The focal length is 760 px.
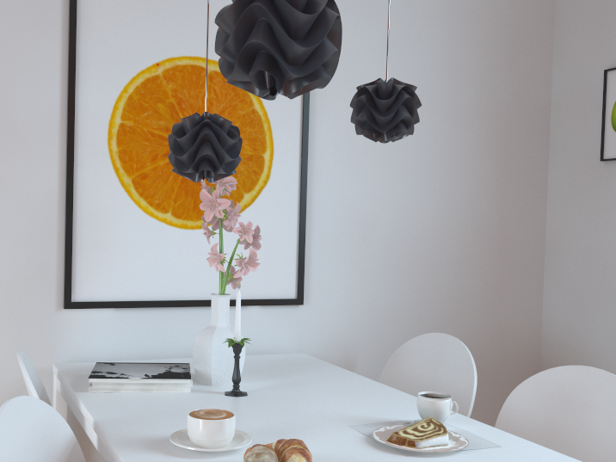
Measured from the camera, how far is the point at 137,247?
2.34m

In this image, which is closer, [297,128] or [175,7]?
[175,7]

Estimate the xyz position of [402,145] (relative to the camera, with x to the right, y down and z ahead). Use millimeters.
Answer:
(333, -303, 2769)

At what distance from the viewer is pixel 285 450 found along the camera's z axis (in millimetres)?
1318

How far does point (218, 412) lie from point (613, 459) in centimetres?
98

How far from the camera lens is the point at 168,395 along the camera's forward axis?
6.16ft

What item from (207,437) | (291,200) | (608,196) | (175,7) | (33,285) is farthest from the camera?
(608,196)

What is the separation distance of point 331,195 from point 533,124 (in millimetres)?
916

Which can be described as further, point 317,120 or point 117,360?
point 317,120

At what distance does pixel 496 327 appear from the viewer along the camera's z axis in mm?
2975

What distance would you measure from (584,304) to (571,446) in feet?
3.41

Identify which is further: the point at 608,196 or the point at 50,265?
the point at 608,196

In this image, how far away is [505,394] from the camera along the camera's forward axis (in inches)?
118

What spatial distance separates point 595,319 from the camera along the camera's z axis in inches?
112

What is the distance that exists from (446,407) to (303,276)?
3.27ft

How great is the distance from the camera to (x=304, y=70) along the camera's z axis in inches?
67.9

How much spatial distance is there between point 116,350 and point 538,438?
1235 mm

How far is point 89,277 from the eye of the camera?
227 centimetres

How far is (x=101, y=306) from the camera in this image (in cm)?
228

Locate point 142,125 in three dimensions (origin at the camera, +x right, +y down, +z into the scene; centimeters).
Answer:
(-51, -33, 233)

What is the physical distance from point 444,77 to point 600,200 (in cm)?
71

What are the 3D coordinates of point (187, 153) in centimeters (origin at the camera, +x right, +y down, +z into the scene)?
(-26, -17, 166)

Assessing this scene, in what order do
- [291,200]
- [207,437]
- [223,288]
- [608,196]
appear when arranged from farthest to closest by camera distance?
1. [608,196]
2. [291,200]
3. [223,288]
4. [207,437]
